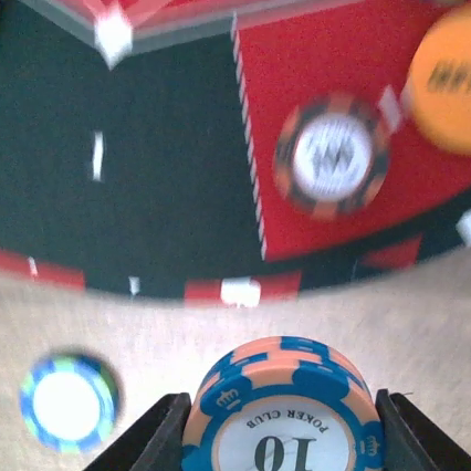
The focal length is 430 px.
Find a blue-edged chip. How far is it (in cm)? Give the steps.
Pixel: (70, 391)
Edges: (20, 404), (117, 404)
Apparent size = 117 - 20 = 97 px
Actual size ~ 4.1 cm
Distance from the camera = focal length * actual size / apparent size = 430 * 4.1 / 97 = 18.2 cm
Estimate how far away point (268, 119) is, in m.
0.162
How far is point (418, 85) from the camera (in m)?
0.156
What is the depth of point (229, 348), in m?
0.177
